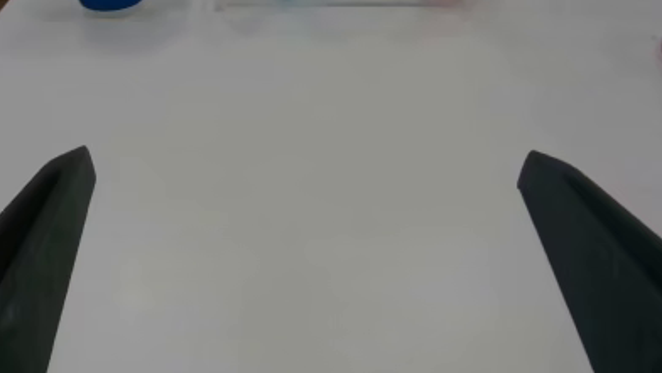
From the camera's point of view, how much farther is the surface at (228,243) than the surface at (201,324)? Roughly is fine. 4 cm.
From the camera's point of view, how much farther is the surface at (309,105) than the surface at (458,230)? Roughly is fine. 8 cm.
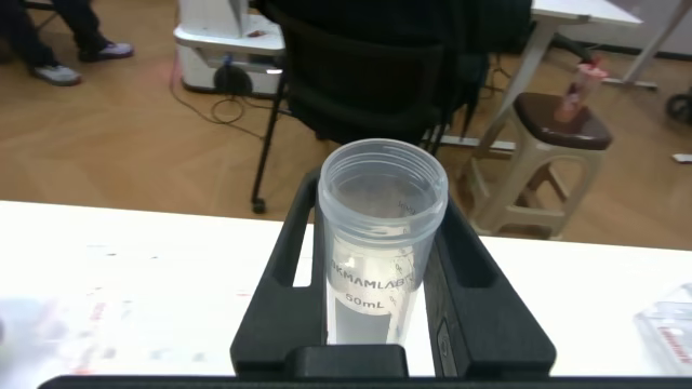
From the camera's point of view, how much farther is the surface at (58,134) than the surface at (167,365)? Roughly is fine. 120 cm.
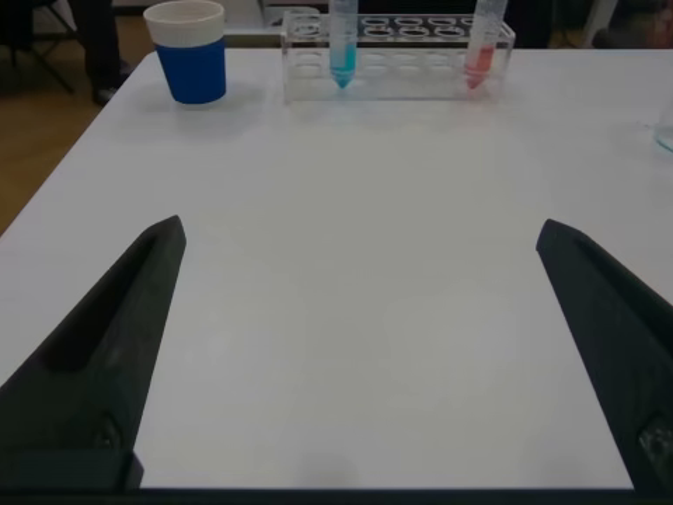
From the camera's point of view, how much farther is the surface at (188,76) than the surface at (349,246)? Roughly is fine. 12 cm.
